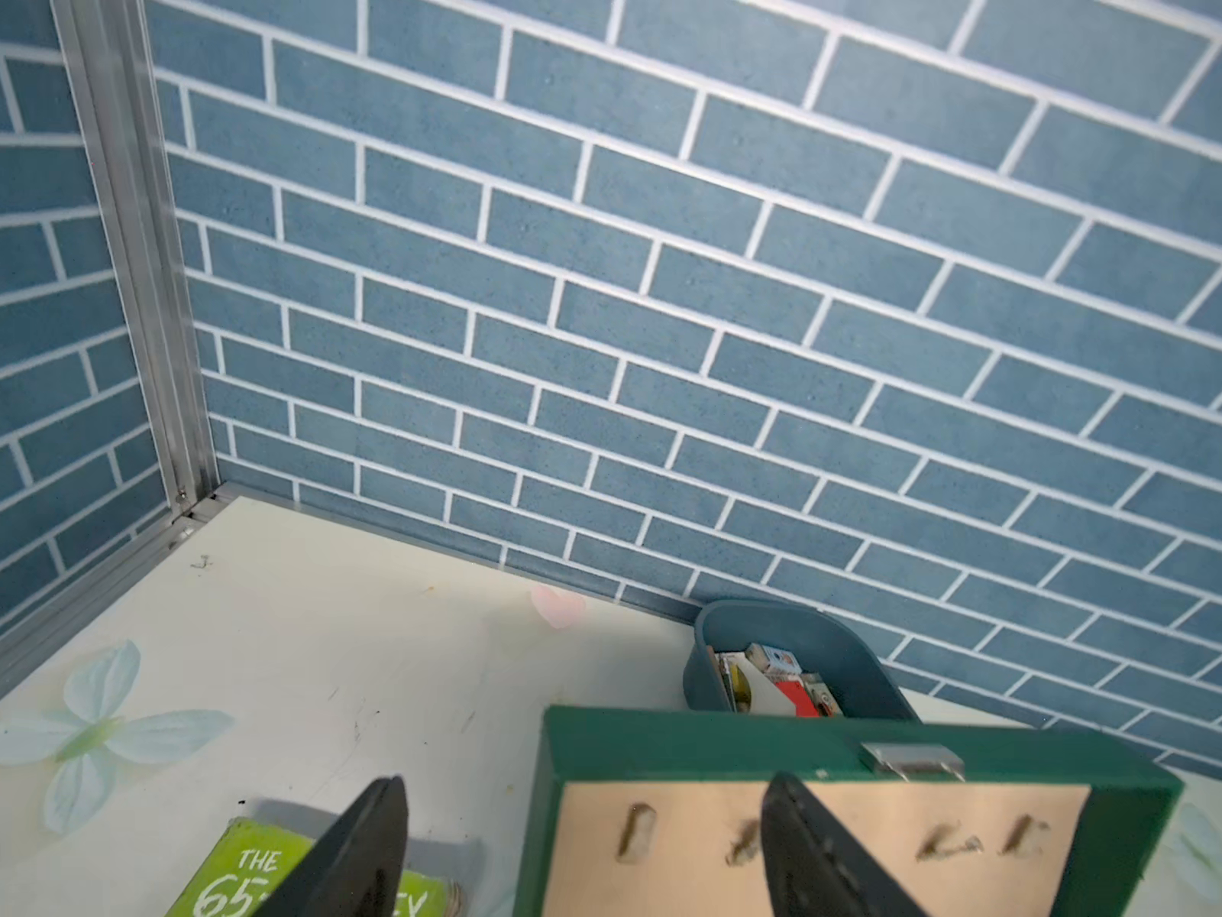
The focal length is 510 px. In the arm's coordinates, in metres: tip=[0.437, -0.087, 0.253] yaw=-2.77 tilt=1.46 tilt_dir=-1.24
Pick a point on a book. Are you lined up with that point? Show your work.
Book: pixel (260, 851)
Where the gripper would land, going straight down: below the picture
Error right in the picture: about -0.104 m
Error up in the picture: about 0.072 m
Picture right, in the arm's axes = (cos(yaw), sin(yaw)) = (cos(-2.77), sin(-2.77)) = (-0.932, -0.363)
Picture up, in the arm's axes = (-sin(yaw), cos(yaw)) = (0.363, -0.932)
Move = error right * picture right + error up * picture up = -0.104 * (-0.932, -0.363) + 0.072 * (0.363, -0.932) = (0.123, -0.029) m
New position = tip + move = (0.437, -0.087) + (0.123, -0.029) = (0.560, -0.116) m
Distance to move = sqrt(0.123^2 + (-0.029)^2) = 0.126 m
Lined up (within 0.02 m)? 0.126 >= 0.02, so no
